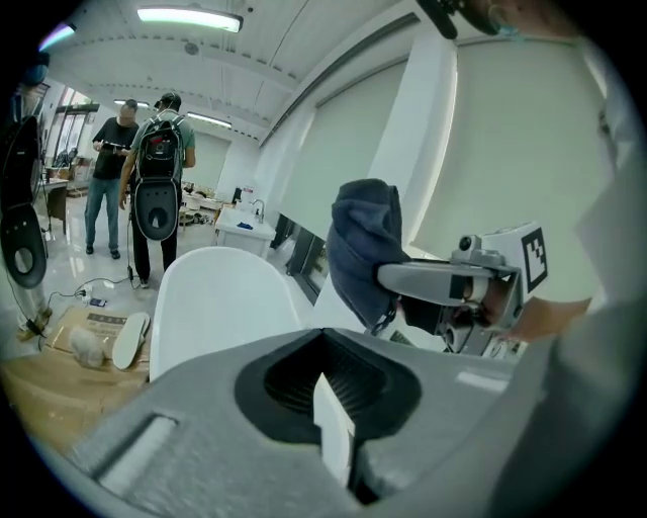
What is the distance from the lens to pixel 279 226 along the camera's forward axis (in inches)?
81.54

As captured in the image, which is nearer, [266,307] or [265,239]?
[266,307]

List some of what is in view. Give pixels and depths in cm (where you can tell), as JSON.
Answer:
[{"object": "cloth", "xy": [362, 253]}, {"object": "tub", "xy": [217, 305], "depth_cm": 90.3}]

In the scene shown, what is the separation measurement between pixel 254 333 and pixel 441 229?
3.971 ft

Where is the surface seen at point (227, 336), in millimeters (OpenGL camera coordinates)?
(-663, -555, -899)

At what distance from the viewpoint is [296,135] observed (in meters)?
1.736

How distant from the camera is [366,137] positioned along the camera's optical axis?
0.854 metres

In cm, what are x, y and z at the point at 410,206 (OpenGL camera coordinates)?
(31.1, 17.8, -48.2)

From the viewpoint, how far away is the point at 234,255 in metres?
0.993

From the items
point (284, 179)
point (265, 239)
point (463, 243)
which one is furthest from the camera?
point (284, 179)

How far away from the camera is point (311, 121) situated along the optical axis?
1705mm

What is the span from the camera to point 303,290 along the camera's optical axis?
4.603ft

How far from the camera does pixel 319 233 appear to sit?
1.083m

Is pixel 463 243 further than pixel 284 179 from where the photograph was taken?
No

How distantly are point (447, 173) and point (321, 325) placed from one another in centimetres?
85.0

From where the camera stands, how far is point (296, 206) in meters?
1.487

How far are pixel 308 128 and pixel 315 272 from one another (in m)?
1.945

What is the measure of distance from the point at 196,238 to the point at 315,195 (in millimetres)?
2820
